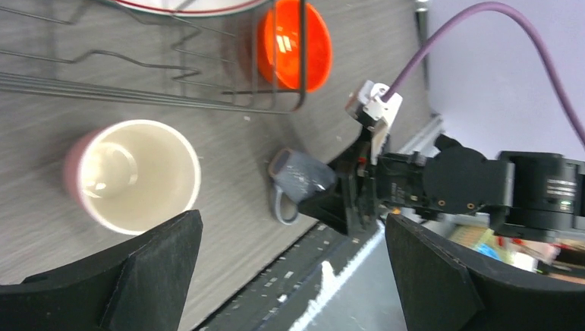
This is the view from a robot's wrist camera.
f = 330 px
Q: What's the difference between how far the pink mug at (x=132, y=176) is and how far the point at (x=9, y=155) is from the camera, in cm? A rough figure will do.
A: about 6 cm
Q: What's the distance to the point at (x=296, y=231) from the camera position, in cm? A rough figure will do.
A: about 48 cm
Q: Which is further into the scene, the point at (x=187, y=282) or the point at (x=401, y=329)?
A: the point at (x=401, y=329)
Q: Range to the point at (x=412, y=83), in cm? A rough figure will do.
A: about 72 cm
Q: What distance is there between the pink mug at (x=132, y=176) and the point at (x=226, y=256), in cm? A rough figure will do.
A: about 15 cm
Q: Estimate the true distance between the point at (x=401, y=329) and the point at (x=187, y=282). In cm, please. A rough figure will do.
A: about 73 cm
